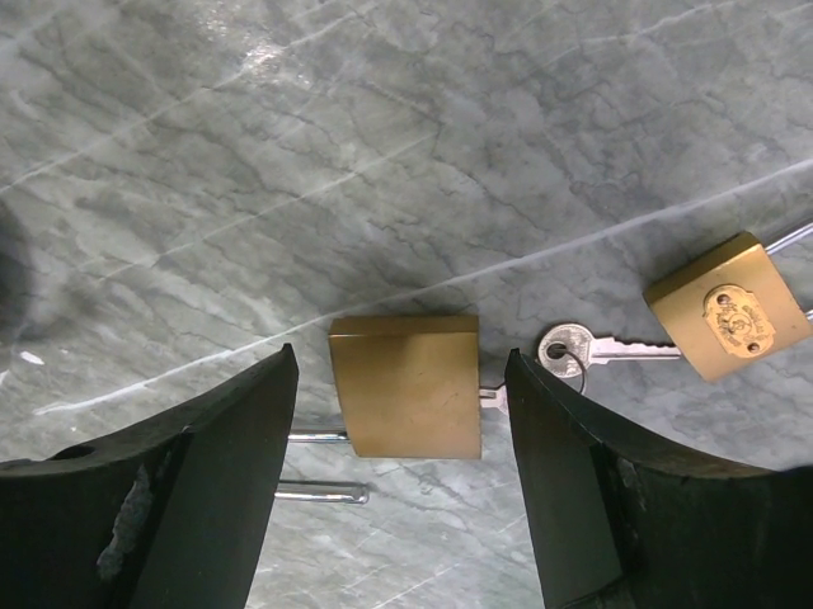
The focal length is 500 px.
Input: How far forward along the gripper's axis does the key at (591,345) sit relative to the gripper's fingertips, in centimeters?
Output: 1.0 cm
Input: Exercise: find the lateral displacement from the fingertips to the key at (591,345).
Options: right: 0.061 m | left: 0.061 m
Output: right: 0.061 m
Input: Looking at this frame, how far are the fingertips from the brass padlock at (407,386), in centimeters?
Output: 1.1 cm
